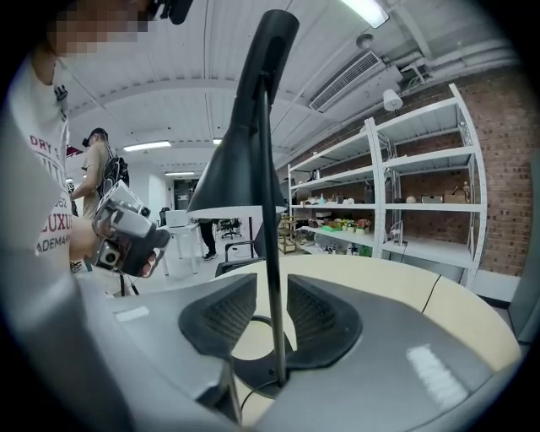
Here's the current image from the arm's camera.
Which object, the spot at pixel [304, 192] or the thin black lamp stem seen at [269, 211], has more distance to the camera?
The spot at pixel [304, 192].
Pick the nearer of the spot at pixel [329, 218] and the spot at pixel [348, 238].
The spot at pixel [348, 238].
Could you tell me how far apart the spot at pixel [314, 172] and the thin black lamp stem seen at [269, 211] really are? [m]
2.26 m.
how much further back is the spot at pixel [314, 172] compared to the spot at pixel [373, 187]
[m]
0.92 m.
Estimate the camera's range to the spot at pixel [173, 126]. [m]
2.04 m.
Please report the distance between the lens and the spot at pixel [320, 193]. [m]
2.80 m.
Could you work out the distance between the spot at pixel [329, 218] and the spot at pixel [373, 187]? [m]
1.36 m.
